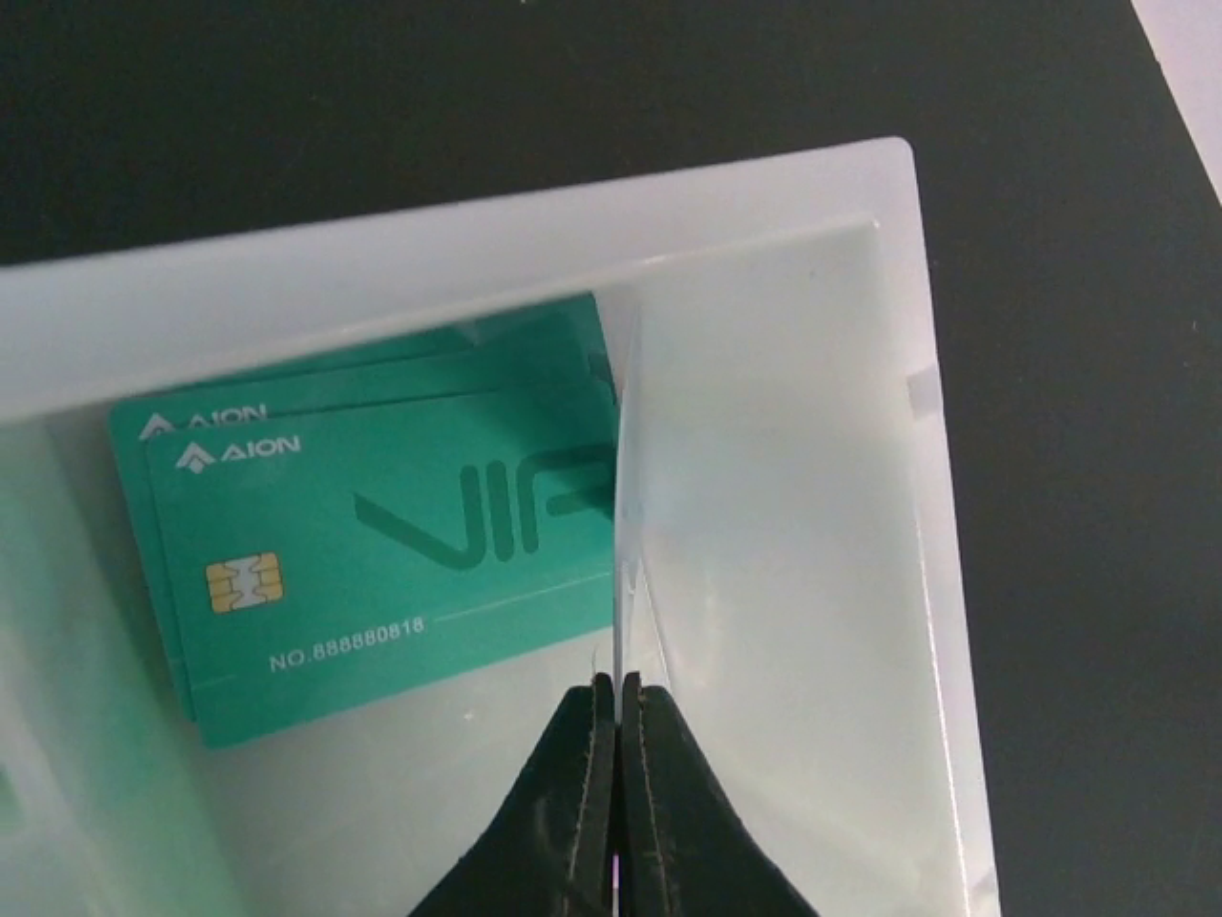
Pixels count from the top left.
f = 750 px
Hey, could you tell me where the teal credit card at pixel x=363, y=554 sits relative to the gripper camera? Give me x, y, z in m, with the axes defined as x right, y up, z forward.
Answer: (-0.045, -0.016, 0.135)
